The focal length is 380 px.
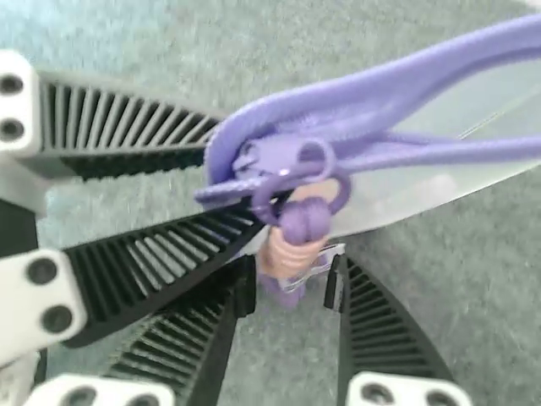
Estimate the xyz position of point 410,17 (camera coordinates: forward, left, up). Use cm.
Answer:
(37.0, -13.9, 17.5)

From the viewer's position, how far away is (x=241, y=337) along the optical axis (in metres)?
0.27

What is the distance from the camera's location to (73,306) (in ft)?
0.29

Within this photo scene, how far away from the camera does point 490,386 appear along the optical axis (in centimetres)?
25.3

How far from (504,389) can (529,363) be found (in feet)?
0.09

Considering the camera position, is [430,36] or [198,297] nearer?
[198,297]

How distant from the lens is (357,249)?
0.948ft

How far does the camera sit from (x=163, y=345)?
3.67 inches

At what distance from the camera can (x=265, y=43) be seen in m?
0.36

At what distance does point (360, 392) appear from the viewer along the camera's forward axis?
73 millimetres

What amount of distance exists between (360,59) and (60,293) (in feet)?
1.10

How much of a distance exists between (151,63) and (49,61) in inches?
3.85

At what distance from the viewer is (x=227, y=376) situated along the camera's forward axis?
25.8 centimetres

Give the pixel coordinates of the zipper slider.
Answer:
(278, 161)

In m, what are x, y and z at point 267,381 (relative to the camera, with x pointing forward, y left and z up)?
(0.257, -0.001, -0.121)

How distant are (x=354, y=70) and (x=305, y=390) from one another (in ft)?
0.88

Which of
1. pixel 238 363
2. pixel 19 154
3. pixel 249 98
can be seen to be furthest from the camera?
pixel 249 98

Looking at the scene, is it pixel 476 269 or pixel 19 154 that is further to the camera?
pixel 476 269
